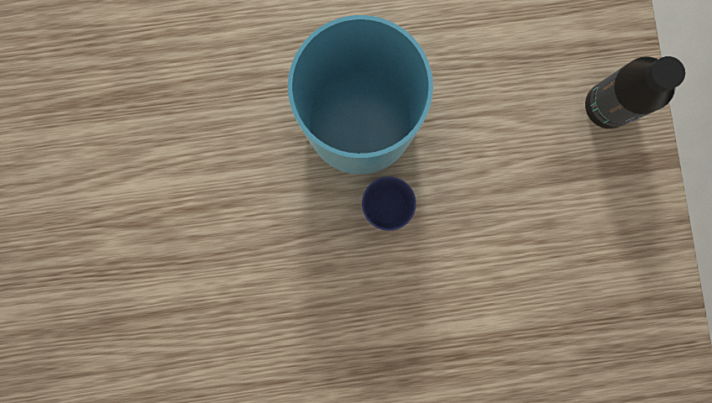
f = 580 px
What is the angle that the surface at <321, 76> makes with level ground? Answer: ~88 degrees.
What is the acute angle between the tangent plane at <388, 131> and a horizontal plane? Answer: ~0 degrees.
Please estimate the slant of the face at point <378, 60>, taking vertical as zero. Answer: ~2 degrees.
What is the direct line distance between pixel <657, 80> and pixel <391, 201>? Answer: ~28.1 centimeters.
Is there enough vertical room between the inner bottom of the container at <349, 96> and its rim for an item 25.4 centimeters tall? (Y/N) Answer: N.
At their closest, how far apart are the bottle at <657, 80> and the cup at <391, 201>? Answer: ~21.8 centimeters.
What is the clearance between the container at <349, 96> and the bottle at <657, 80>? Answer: ~19.0 centimeters.
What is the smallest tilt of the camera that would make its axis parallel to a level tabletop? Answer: ~86 degrees.
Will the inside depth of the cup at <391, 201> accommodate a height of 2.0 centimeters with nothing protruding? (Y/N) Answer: Y.
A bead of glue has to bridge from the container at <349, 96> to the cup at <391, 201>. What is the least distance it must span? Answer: ~1.0 centimeters.
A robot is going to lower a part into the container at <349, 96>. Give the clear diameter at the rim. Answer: ~11.8 centimeters.
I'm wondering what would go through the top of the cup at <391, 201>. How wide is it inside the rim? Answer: ~5.2 centimeters.
